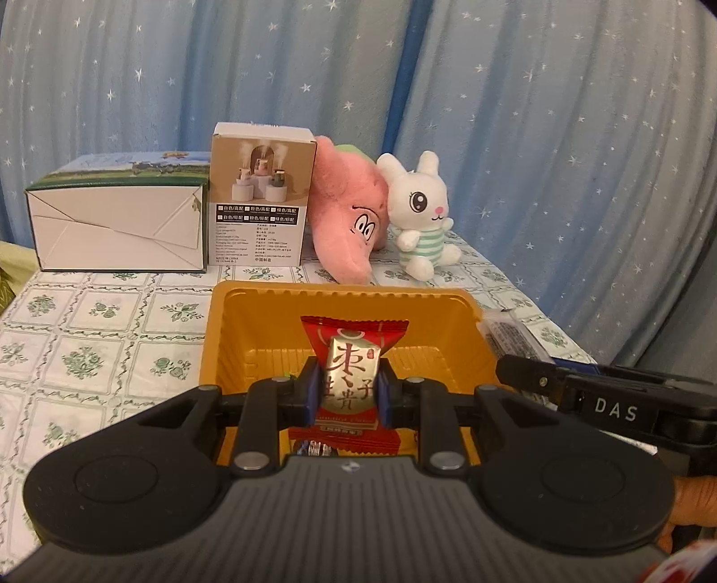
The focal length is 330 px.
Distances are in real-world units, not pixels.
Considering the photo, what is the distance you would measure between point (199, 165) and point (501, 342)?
0.434m

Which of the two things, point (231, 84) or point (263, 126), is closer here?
point (263, 126)

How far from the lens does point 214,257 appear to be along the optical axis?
17.37 inches

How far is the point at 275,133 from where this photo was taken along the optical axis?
0.399 metres

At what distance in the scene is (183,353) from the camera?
30.2 cm

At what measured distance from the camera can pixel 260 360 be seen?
0.316 meters

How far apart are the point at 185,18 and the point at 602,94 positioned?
39.09 inches

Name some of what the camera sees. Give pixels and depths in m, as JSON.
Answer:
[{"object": "orange tray", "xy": [224, 323], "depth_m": 0.264}, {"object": "red candy", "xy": [352, 358], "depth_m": 0.138}]

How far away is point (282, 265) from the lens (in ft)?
1.568

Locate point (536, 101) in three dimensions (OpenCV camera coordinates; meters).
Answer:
(0.446, -0.435, 0.621)

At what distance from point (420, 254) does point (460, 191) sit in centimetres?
33.1

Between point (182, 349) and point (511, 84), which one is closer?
point (182, 349)

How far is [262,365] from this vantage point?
310mm

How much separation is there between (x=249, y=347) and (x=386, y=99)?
1.674ft

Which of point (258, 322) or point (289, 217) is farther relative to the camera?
point (289, 217)

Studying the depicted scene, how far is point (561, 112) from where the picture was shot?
62.4 centimetres

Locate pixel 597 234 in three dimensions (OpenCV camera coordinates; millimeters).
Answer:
(767, -151, 820)

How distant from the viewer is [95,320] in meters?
0.299
